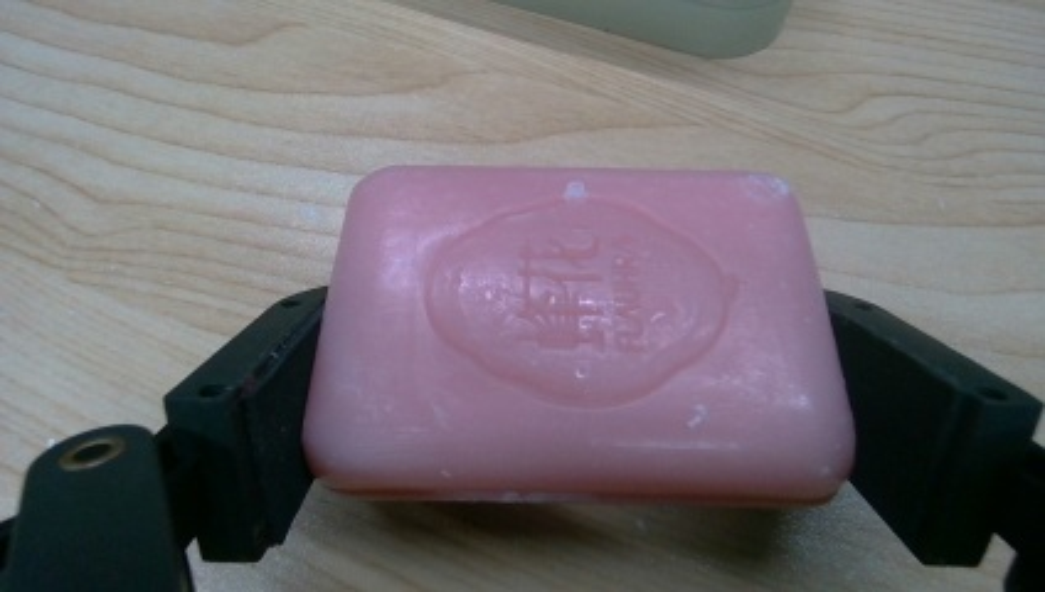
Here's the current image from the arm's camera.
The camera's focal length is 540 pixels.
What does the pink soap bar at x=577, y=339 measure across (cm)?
4.6 cm.
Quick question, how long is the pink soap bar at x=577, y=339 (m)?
0.070 m.
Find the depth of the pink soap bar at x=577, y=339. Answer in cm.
7.0 cm.
